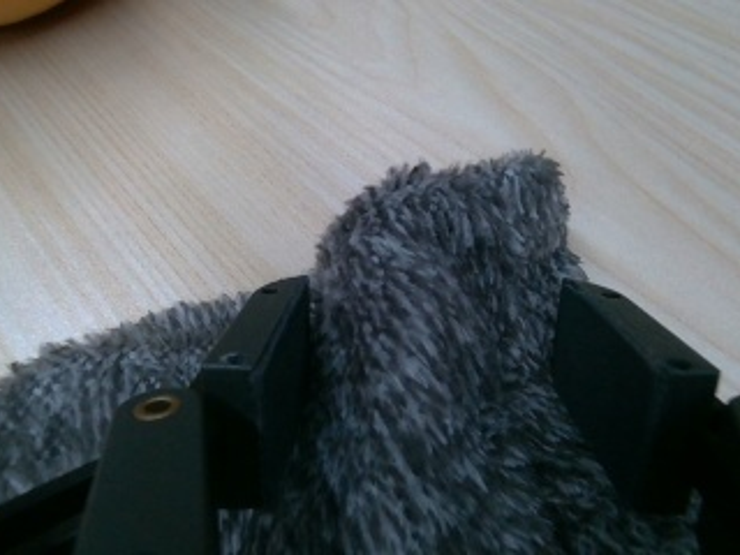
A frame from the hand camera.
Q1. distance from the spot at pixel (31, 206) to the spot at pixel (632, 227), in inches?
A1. Best guess: 6.3 in.

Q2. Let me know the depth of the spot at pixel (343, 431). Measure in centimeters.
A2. Close to 7.2 cm.

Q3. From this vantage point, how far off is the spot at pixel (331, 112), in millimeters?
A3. Its depth is about 148 mm.

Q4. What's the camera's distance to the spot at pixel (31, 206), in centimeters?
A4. That's 13.6 cm.

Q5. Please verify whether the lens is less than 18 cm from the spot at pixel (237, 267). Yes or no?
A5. yes

